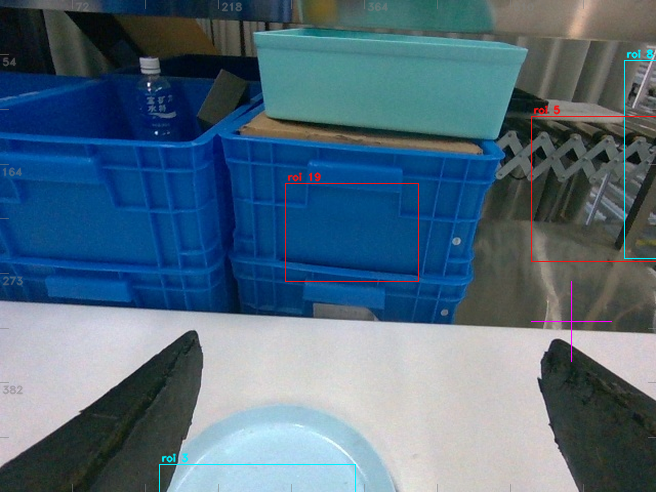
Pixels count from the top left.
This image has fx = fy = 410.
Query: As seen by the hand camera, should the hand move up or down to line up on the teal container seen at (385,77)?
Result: up
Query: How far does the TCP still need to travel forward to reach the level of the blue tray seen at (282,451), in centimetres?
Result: 14.3
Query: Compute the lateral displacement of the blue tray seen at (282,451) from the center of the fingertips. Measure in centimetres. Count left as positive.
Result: 5.5
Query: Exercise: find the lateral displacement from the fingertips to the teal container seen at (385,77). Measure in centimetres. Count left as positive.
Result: -4.4
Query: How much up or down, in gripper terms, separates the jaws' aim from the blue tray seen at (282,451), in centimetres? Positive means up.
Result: -25.1
